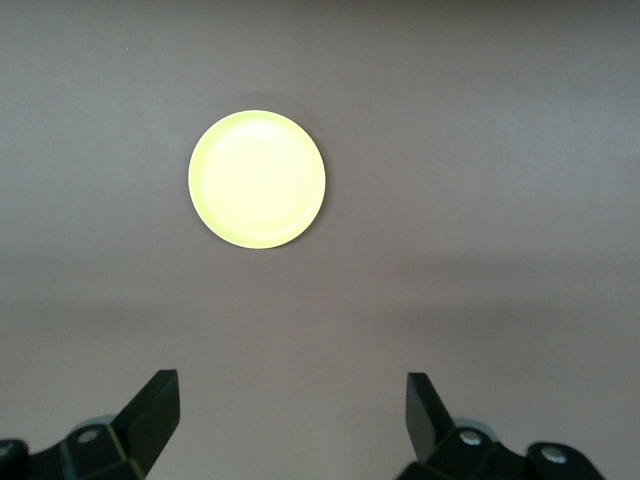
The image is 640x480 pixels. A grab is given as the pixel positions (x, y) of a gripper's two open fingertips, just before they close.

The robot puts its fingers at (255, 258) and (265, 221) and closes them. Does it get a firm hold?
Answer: Yes

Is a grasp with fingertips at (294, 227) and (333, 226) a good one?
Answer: No

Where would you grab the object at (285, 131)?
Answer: [[294, 178], [333, 178]]

